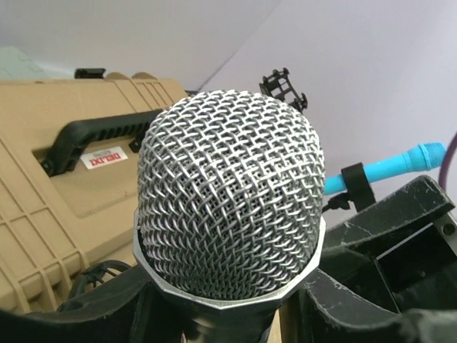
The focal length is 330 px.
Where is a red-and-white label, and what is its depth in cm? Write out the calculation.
Pixel: (98, 158)
Endpoints: (83, 162), (124, 152)
Apparent span = √((124 - 83)² + (162 - 152)²) = 42 px
Physical span ≈ 5.1 cm
Distance from the camera = focal length × physical span / apparent span = 330 × 5.1 / 42 = 40.1 cm
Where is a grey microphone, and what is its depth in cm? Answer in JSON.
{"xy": [229, 228], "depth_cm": 7.5}
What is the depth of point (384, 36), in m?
0.731
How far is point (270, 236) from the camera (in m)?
0.078
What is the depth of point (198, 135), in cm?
8.0
